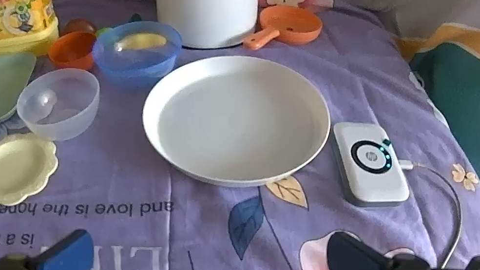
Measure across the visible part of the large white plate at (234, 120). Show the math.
True size ≈ 18.9 cm
Edge pixels: (143, 124), (330, 118)
Apparent size = √((330 - 143)² + (124 - 118)²) = 187 px
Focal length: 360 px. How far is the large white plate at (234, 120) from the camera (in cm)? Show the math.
Depth = focal length · true size / apparent size = 360 · 18.9 / 187 = 36.4 cm
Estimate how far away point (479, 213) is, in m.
0.30
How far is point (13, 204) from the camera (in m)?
0.30
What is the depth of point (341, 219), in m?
0.30
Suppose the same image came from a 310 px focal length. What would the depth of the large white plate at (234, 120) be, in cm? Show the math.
Depth = focal length · true size / apparent size = 310 · 18.9 / 187 = 31.3 cm
